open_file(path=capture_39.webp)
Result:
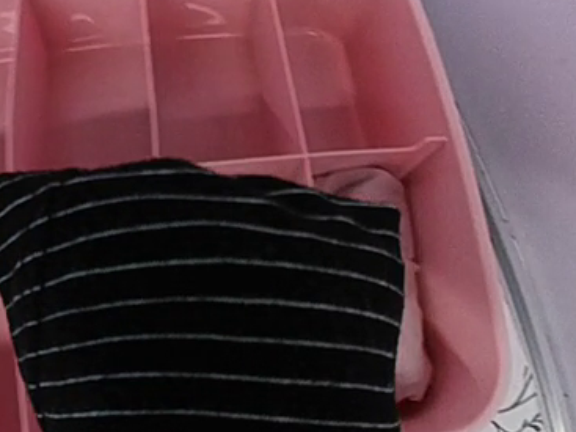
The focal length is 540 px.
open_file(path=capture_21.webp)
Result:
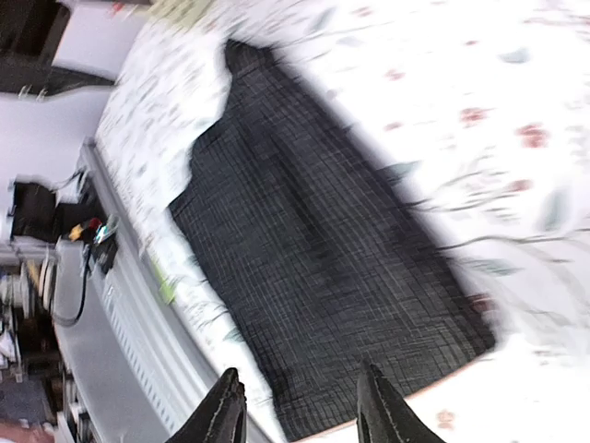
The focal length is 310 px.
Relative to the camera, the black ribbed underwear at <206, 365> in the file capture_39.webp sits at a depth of 0.063 m.
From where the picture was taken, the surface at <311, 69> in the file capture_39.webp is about 0.302 m away.
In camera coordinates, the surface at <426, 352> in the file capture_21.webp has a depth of 0.146 m.
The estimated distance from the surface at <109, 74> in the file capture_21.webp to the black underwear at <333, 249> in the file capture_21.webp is 0.563 m.
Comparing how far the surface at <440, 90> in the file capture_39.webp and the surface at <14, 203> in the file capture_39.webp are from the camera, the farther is the surface at <440, 90> in the file capture_39.webp.
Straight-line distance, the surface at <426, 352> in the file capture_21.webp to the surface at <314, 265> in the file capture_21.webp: 0.085 m.
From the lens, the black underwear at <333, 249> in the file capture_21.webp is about 0.187 m away.
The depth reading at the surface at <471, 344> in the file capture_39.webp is 0.204 m.
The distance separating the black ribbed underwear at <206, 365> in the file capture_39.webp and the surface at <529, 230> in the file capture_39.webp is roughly 0.297 m.
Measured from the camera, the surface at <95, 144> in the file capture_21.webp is 0.502 m away.
